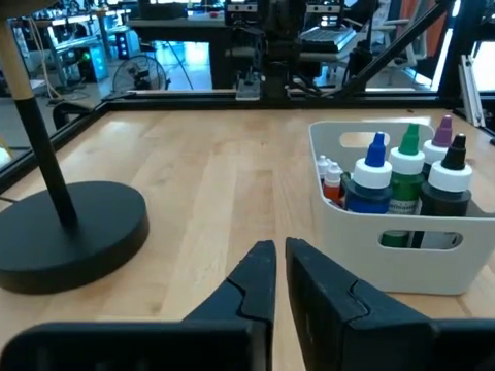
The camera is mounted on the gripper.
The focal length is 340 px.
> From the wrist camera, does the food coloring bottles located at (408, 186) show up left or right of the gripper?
From what I can see, right.
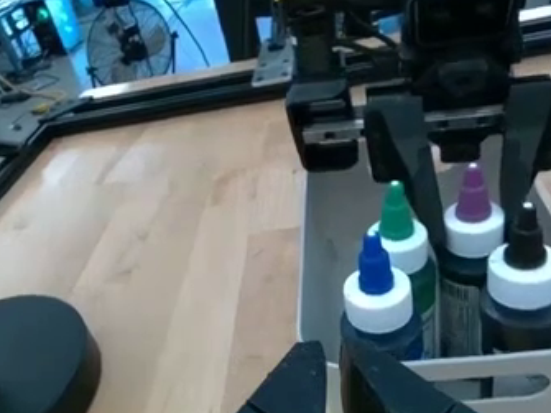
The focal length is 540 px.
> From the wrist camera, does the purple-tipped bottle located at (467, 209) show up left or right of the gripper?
From what I can see, right.
